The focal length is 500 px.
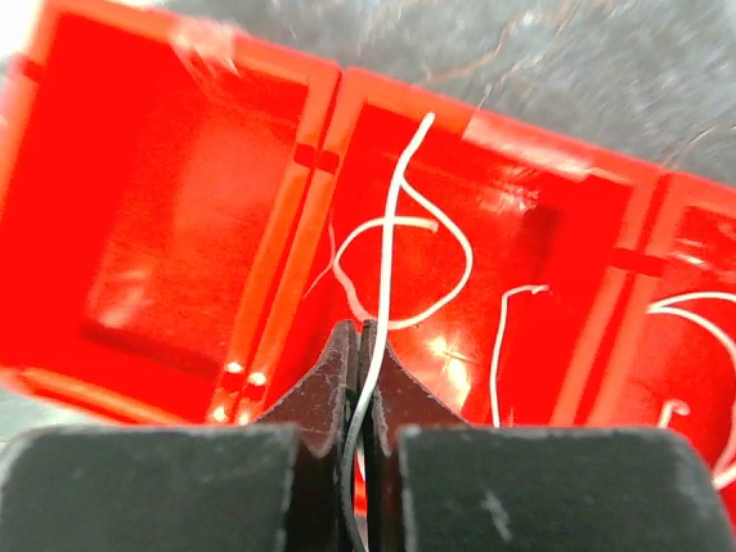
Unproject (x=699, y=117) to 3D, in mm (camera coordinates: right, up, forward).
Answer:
(167, 80, 251)

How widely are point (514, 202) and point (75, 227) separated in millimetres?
212

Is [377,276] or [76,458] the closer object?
[76,458]

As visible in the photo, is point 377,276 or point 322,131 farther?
point 377,276

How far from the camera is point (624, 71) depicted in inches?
9.92

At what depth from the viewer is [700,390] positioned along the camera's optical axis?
0.825 ft

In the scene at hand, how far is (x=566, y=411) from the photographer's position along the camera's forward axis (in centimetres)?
18.1

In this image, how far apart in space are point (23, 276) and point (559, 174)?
0.724ft

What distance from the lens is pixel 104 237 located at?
0.846ft

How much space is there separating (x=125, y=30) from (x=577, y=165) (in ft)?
0.566

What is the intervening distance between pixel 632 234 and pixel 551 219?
0.238ft

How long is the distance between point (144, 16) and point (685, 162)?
0.255 m

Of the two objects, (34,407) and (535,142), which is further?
(34,407)

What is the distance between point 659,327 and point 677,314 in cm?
1.1

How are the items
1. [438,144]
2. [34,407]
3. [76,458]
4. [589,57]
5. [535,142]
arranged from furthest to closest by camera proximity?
1. [34,407]
2. [589,57]
3. [438,144]
4. [535,142]
5. [76,458]

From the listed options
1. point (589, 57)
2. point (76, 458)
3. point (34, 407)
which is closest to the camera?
point (76, 458)

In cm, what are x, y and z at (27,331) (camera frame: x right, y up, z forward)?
(-15.6, -2.5, 22.7)

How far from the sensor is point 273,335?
0.608 ft

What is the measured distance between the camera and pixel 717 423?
25.2 centimetres

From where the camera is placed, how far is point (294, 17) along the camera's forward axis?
0.852 feet

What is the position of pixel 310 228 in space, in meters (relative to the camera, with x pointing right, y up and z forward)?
(-0.021, 0.017, 0.183)

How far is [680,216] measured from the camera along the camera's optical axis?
17.6 cm

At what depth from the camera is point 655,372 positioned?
0.252 metres
